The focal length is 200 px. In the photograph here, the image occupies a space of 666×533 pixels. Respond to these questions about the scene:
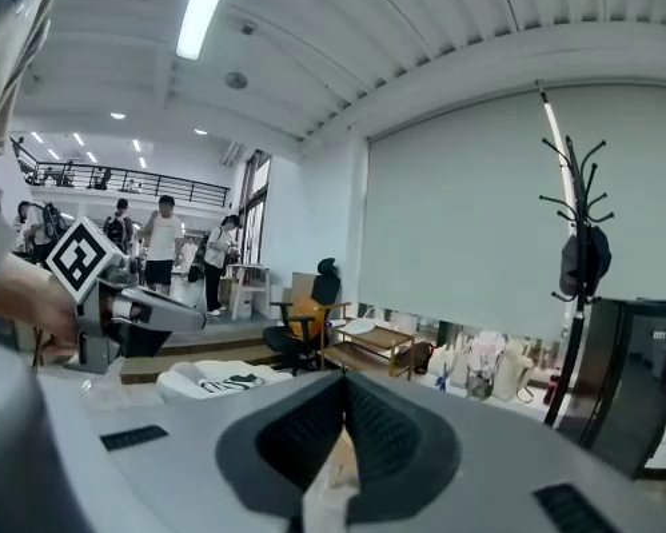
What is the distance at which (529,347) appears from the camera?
1.10 meters

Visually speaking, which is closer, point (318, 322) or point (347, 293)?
point (318, 322)

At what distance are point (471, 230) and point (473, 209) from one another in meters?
0.17

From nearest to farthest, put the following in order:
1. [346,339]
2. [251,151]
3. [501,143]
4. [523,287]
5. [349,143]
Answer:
1. [523,287]
2. [501,143]
3. [346,339]
4. [349,143]
5. [251,151]

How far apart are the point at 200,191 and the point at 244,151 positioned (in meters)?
2.40

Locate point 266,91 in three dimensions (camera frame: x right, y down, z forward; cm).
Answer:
(-79.3, -198.9, 184.3)

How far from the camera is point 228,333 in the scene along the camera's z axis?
243.1cm

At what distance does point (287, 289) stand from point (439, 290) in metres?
2.12

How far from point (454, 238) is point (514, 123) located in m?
1.07

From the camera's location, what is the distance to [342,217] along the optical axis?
2131 mm

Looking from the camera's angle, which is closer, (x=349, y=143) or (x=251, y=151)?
(x=349, y=143)

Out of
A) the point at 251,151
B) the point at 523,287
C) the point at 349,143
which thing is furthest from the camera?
the point at 251,151

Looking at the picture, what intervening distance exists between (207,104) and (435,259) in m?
3.23

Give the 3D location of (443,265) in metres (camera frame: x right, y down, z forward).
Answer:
(0.876, -0.012, 1.459)

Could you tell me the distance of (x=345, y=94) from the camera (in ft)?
6.07

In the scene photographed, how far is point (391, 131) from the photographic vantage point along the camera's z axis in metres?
1.92

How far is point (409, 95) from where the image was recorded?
1.47 metres

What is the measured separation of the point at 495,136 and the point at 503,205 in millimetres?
584

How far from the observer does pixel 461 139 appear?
1.35m

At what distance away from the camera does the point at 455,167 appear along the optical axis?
55.14 inches

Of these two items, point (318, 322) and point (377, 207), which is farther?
point (377, 207)

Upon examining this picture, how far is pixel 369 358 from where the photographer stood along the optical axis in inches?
57.90

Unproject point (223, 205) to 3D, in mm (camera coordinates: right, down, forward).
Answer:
(-4409, -2456, 7471)
